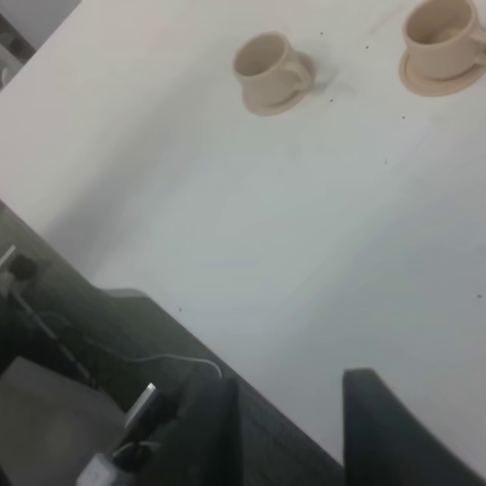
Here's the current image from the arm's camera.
> How far should the end effector advance along its axis to be level with the small handle at <292, 66>? Roughly is fine.
18 in
> Quick one: is the small handle at <292, 66> leftward of the tool tip?
no
